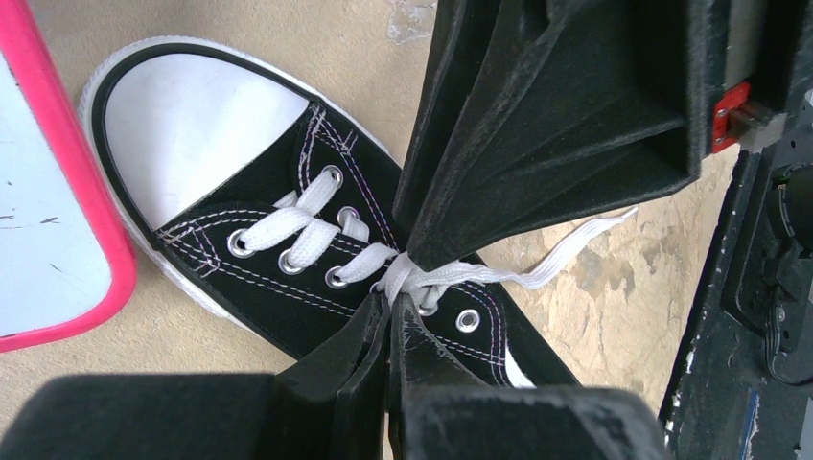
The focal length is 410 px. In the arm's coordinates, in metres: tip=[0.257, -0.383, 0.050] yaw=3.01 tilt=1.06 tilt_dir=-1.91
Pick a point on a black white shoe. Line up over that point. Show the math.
Black white shoe: pixel (252, 177)
Going straight down, the gripper lands at: (364, 305)
Offset right in the image ≈ -0.050 m
Offset up in the image ≈ 0.041 m
Image right, in the arm's axes = (cos(yaw), sin(yaw)) = (cos(3.01), sin(3.01)) = (-0.991, 0.131)
Image up, in the arm's axes = (-sin(yaw), cos(yaw)) = (-0.131, -0.991)
Move = offset right × image right + offset up × image up = -0.050 × (-0.991, 0.131) + 0.041 × (-0.131, -0.991) = (0.044, -0.047) m
Goal = tip + move = (0.257, -0.383) + (0.044, -0.047) = (0.301, -0.430) m
Length of the move = √(0.044² + (-0.047)²) = 0.064 m
Lined up before moving (within 0.02 m)? 0.064 ≥ 0.02, so no
